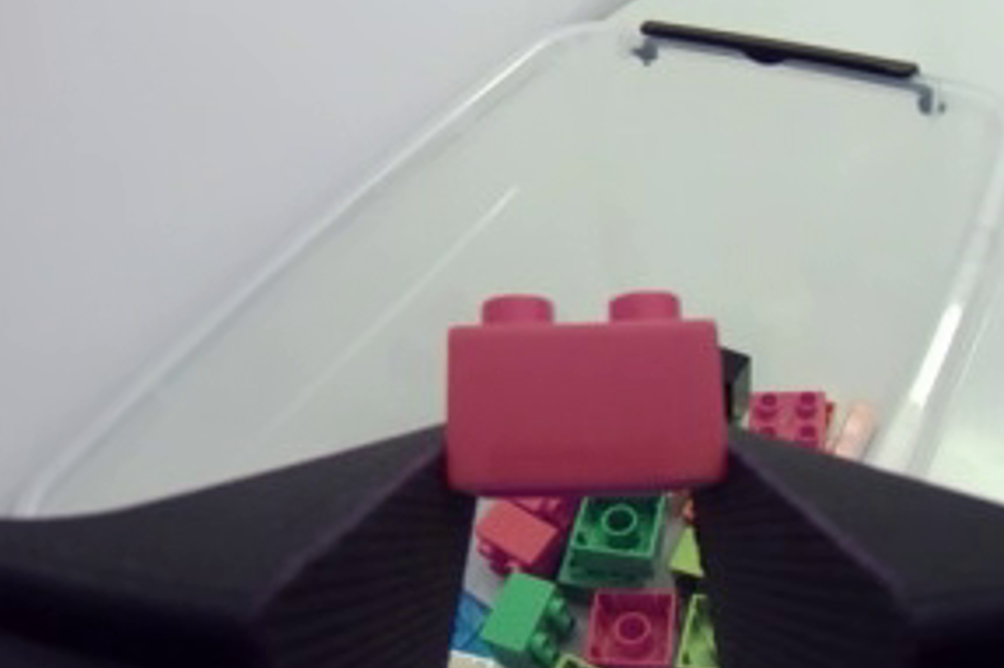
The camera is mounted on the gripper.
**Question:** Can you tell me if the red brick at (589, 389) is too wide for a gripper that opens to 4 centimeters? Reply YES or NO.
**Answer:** NO

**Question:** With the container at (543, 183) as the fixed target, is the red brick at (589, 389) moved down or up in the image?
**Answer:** up

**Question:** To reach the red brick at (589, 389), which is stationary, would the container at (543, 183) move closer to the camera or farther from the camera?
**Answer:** closer

